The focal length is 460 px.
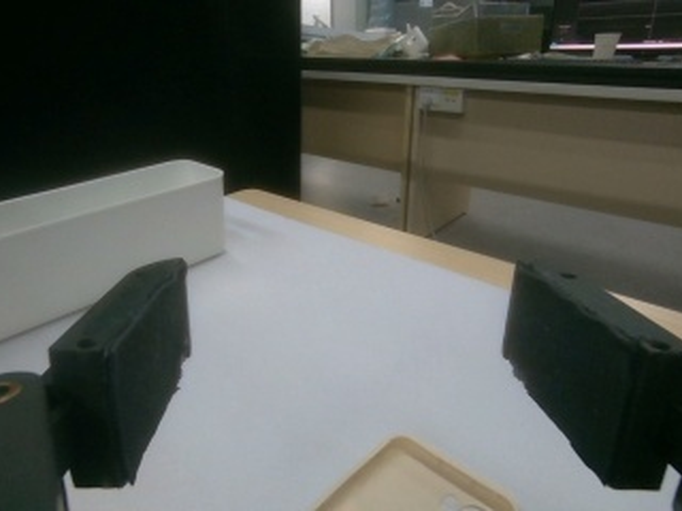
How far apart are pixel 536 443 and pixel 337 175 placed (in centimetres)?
274.5

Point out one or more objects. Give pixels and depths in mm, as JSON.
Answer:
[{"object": "bin", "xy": [69, 245], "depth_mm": 384}, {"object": "case", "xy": [414, 480], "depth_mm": 264}]

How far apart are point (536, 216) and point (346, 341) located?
224.5cm

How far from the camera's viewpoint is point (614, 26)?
1643mm

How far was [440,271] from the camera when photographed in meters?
0.49

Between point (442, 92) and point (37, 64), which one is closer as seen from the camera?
point (37, 64)

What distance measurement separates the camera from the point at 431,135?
1.82 metres

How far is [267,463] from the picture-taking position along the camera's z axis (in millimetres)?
273

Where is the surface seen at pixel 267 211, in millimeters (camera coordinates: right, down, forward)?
(-103, -60, 633)

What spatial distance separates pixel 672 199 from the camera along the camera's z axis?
1424 millimetres

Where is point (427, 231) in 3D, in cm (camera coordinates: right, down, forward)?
(38.7, -11.2, 214.4)

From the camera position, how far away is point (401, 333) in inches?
15.45

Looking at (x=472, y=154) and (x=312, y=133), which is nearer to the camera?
(x=472, y=154)

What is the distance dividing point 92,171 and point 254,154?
1.681ft

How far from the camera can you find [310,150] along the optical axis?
86.95 inches

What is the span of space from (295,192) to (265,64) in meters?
0.43

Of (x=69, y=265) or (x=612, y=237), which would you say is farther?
(x=612, y=237)

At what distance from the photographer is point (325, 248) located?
1.762ft
